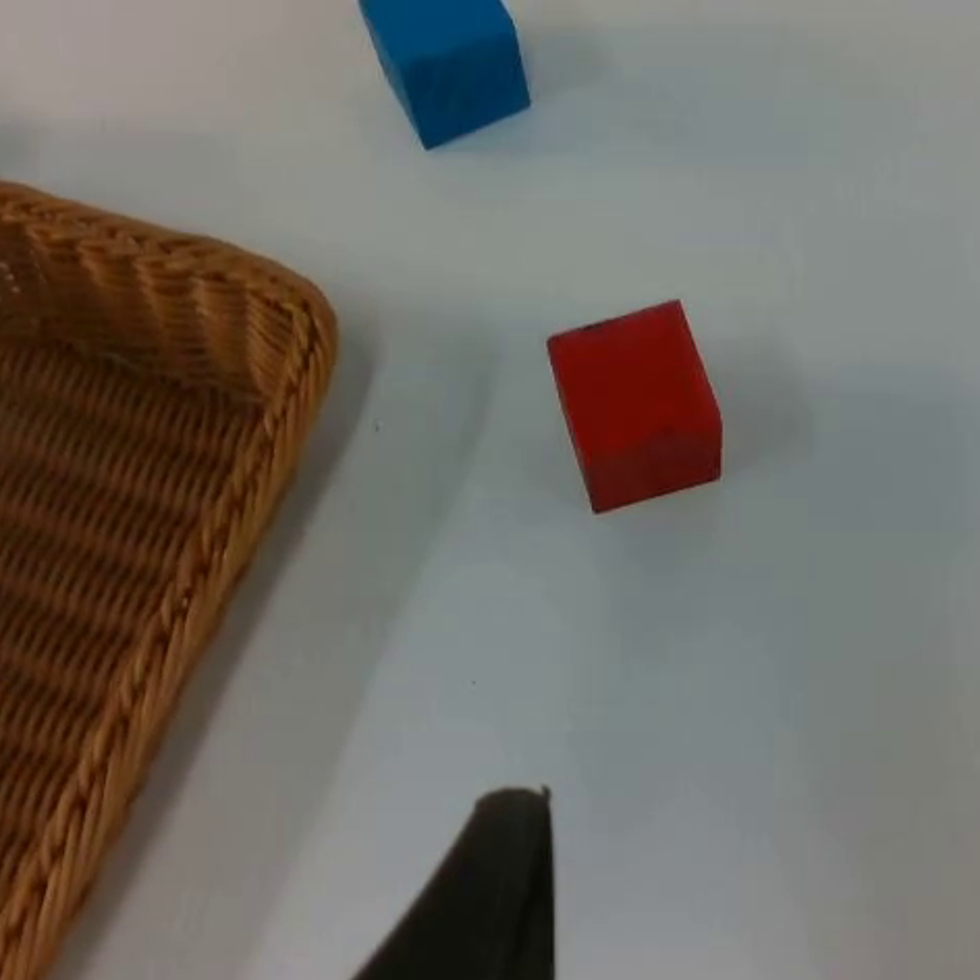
If this camera image were flipped horizontally once, which side of the blue cube located at x=449, y=52 would the red cube located at x=634, y=385 be on: left or right?
1: right
2: left

2

To move the blue cube located at x=449, y=52 onto the spot of the red cube located at x=634, y=385 by the shortest path, which way does it go in the image, left or right?
1: left
2: right

2

